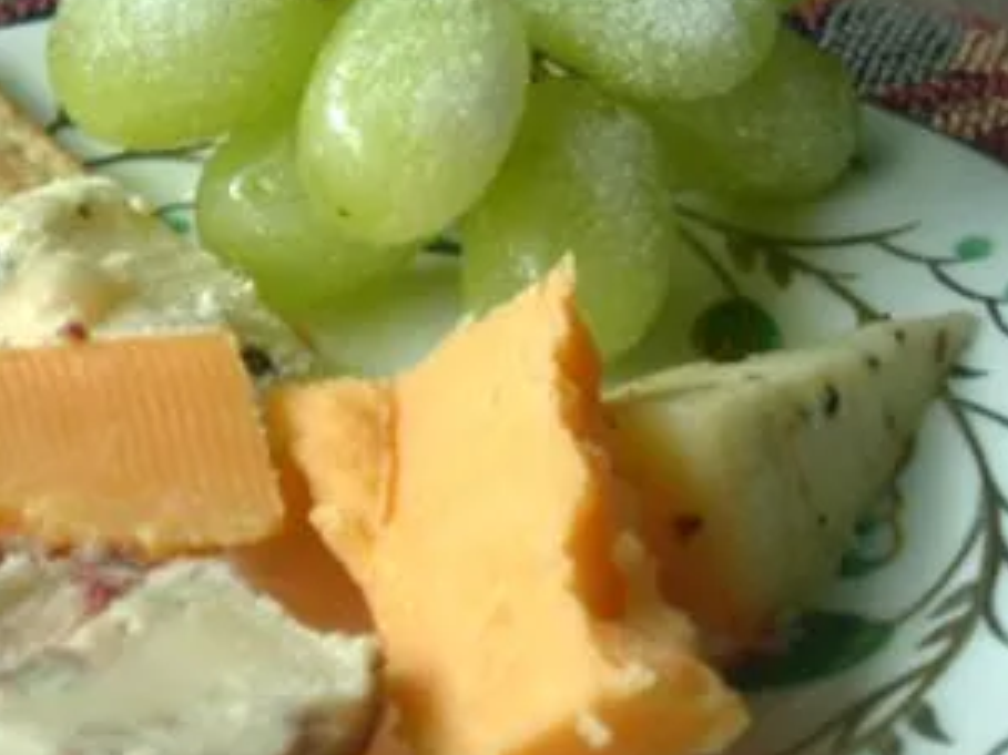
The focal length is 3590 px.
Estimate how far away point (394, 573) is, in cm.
27.8
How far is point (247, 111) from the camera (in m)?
0.32
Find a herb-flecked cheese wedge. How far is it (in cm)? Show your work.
Pixel: (773, 463)
Edge pixels: (660, 563), (969, 314)
Apparent size = √((969 − 660)² + (563 − 314)²) = 397 px
Physical size ≈ 3.2 cm
Distance = focal length × physical size / apparent size = 3590 × 3.2 / 397 = 28.9 cm
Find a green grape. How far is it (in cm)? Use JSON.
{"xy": [187, 31], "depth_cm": 31.8}
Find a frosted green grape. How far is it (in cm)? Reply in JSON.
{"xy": [414, 101], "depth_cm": 30.1}
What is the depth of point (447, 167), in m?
0.30
